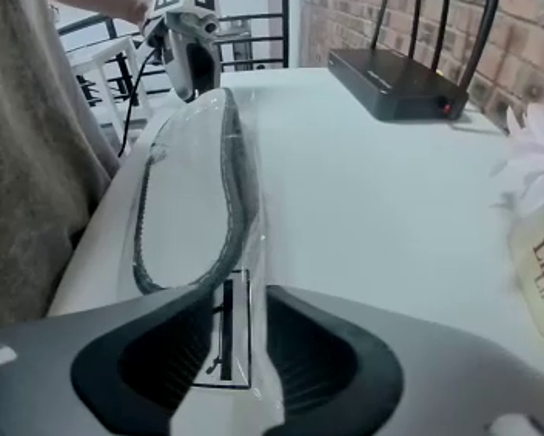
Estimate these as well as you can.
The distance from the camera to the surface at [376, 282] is 17.5 cm.
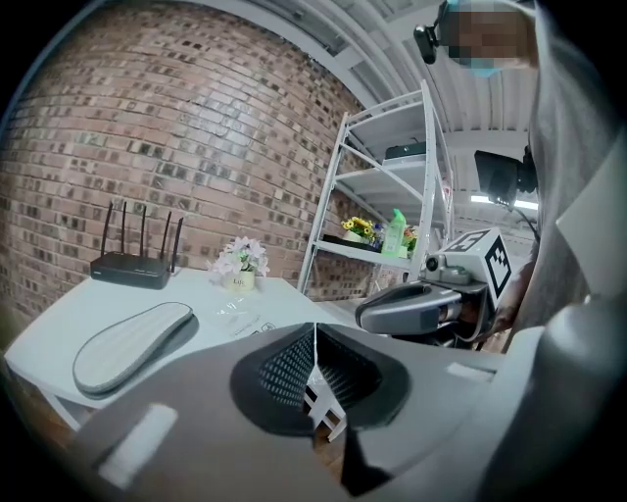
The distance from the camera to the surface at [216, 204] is 57.8 cm.
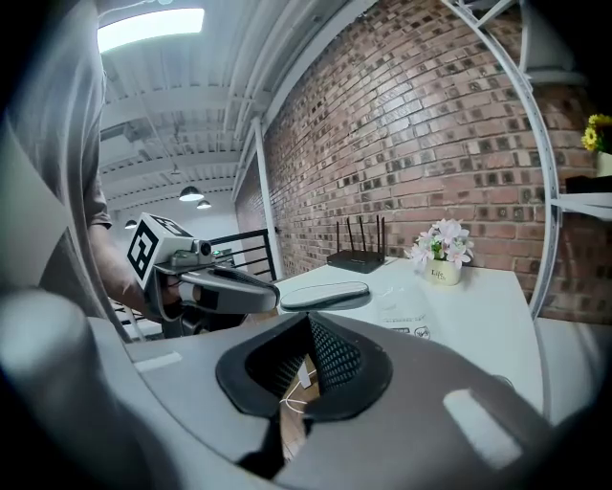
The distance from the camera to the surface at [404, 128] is 48.3 cm.
